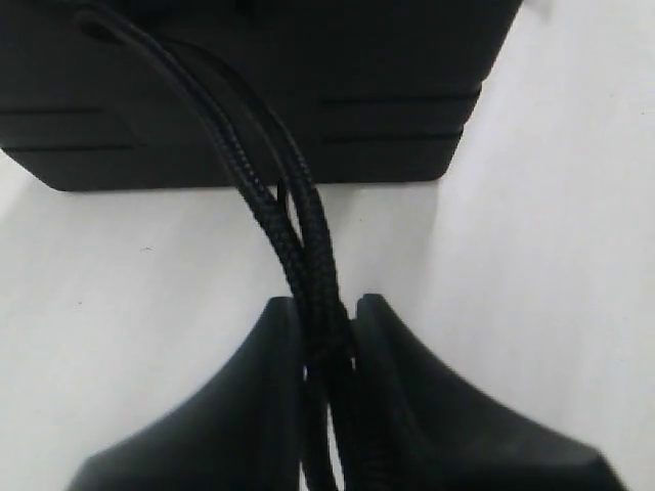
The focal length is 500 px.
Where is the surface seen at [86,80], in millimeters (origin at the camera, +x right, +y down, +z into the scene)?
(-108, -65, 230)

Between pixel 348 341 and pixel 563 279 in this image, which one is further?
pixel 563 279

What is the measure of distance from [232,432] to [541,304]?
0.295 meters

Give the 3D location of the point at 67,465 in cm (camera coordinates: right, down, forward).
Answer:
(-15.0, 14.1, 29.4)

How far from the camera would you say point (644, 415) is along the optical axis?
294mm

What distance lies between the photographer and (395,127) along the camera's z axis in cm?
27.1

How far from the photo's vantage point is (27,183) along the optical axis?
0.359 metres

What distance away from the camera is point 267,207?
124mm

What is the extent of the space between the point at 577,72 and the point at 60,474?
43.2 centimetres

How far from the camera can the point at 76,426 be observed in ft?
0.990

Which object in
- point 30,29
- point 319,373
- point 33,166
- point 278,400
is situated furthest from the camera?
point 33,166

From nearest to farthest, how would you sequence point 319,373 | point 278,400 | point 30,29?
point 278,400 → point 319,373 → point 30,29

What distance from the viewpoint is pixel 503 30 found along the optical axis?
8.03 inches

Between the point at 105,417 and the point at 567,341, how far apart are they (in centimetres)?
28.1

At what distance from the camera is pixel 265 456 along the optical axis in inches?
2.21

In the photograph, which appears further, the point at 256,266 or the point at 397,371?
the point at 256,266

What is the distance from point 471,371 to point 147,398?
0.641ft

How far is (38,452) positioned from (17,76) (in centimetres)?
21.4

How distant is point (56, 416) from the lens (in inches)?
11.96

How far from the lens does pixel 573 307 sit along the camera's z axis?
316mm

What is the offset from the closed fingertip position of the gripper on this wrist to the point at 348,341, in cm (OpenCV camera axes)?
(0.3, -0.5, -0.7)

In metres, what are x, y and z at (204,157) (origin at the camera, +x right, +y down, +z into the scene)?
(-0.072, -0.039, 0.301)

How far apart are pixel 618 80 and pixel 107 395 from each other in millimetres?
409

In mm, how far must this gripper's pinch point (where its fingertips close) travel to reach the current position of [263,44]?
137

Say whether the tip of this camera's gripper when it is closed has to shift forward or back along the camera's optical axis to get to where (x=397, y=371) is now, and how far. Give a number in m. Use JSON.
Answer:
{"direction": "back", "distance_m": 0.040}

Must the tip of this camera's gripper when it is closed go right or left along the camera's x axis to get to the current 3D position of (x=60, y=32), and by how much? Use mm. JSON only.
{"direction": "left", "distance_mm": 106}

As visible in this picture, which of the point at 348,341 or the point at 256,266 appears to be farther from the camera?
the point at 256,266
